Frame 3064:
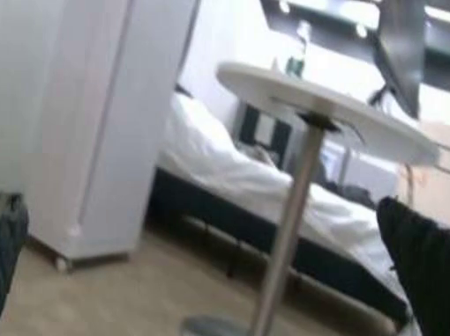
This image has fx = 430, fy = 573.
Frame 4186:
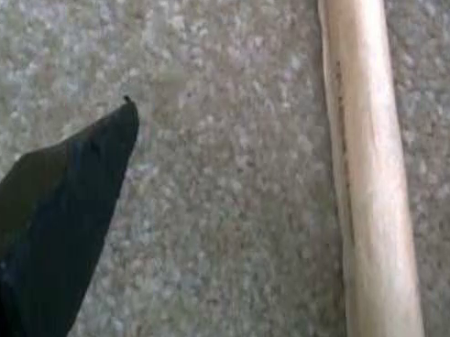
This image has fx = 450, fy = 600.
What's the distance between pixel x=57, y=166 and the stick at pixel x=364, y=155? 0.07 m.
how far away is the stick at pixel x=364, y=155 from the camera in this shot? 0.11 m.
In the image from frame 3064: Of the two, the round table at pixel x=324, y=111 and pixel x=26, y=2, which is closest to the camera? The round table at pixel x=324, y=111.
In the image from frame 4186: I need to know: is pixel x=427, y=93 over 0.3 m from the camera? Nope.
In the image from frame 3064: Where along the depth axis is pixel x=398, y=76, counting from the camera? 1.25 m.
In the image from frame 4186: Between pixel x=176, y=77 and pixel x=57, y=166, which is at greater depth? Pixel x=176, y=77.
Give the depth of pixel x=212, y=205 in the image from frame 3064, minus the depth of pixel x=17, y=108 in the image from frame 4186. 2.33 m.
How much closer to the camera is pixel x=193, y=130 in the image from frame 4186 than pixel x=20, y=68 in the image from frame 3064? 1.61 m.
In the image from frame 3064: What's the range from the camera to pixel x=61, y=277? 1.41 m.
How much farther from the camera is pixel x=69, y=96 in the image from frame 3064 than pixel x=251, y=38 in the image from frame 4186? 1.33 m.
